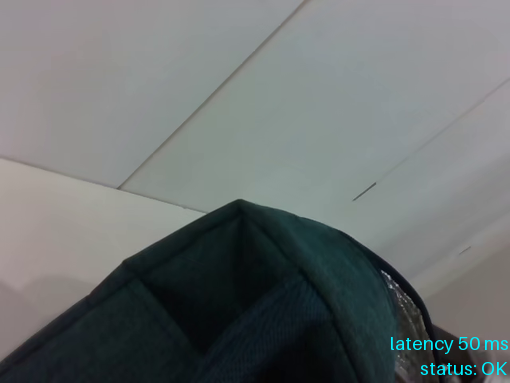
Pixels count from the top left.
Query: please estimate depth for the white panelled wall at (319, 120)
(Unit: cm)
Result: Roughly 52.3 cm from the viewpoint.
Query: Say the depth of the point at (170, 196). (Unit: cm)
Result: Looks like 52.2 cm.
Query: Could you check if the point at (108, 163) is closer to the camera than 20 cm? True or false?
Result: False
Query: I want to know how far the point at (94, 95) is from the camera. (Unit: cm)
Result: Roughly 36.9 cm.
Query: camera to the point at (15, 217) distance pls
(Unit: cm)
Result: Looks like 35.2 cm.
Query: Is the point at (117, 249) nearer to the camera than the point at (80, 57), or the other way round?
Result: The point at (80, 57) is closer to the camera.
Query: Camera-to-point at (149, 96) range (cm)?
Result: 39.3 cm or so.
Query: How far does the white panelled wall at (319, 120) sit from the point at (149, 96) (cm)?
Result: 20.3 cm or so.
